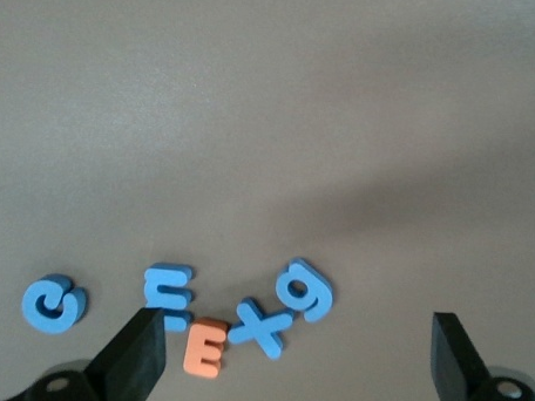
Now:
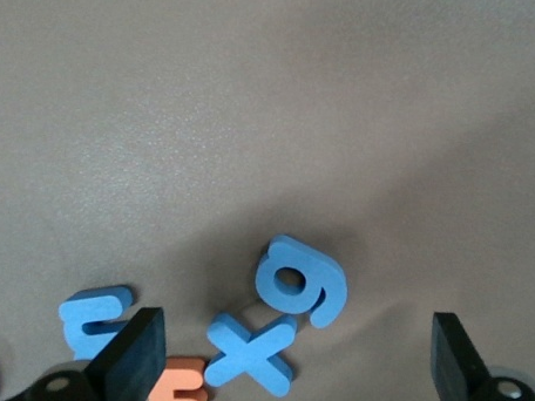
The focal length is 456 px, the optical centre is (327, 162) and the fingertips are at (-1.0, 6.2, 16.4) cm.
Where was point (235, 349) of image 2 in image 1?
[251, 322]
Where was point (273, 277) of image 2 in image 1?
[288, 284]
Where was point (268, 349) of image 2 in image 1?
[272, 327]
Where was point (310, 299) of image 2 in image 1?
[307, 302]
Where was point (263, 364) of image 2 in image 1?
[267, 336]
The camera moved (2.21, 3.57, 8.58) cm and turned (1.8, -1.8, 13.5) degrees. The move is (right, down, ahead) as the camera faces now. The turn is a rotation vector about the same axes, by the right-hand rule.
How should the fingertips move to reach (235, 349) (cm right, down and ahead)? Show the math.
In image 1: (251, 322)
Lens distortion: small
With the camera's turn undone = (251, 322) rotated by (-1.8, 1.8, -13.5) degrees = (306, 349)
Disparity in x = 306 - 235 = 71 px
Pixels from centre = 306 - 327 = -21 px
Depth = (focal length × move right - pixels from centre × move ahead) / disparity = (456 × 2.21 - (-21) × 8.58) / 71 = (1007.76 - (-180.18)) / 71 = 1187.94 / 71 = 16.7 cm
Right of the camera = (x - centre x) × depth / focal length = (235 - 327) × 16.7 / 456 = -3.4 cm
Down from the camera = (y - centre y) × depth / focal length = (349 - 162) × 16.7 / 456 = 6.8 cm
Offset = (right, down, depth) - fingertips = (-3.4, 6.8, 16.7) - (-1.0, 6.2, 16.4) = (-2.4, 0.6, 0.3) cm
Between the fingers? maybe
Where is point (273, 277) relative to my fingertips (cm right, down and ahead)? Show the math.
In image 1: (288, 284)
Lens distortion: small
With the camera's turn undone = (288, 284) rotated by (-1.8, 1.8, -13.5) degrees = (333, 303)
Disparity in x = 333 - 273 = 60 px
Pixels from centre = 333 - 327 = 6 px
Depth = (focal length × move right - pixels from centre × move ahead) / disparity = (456 × 2.21 - 6 × 8.58) / 60 = (1007.76 - 51.48) / 60 = 956.28 / 60 = 15.9 cm
Right of the camera = (x - centre x) × depth / focal length = (273 - 327) × 15.9 / 456 = -1.9 cm
Down from the camera = (y - centre y) × depth / focal length = (277 - 162) × 15.9 / 456 = 4.0 cm
Offset = (right, down, depth) - fingertips = (-1.9, 4.0, 15.9) - (-1.0, 6.2, 16.4) = (-0.9, -2.2, -0.5) cm
Between the fingers? no
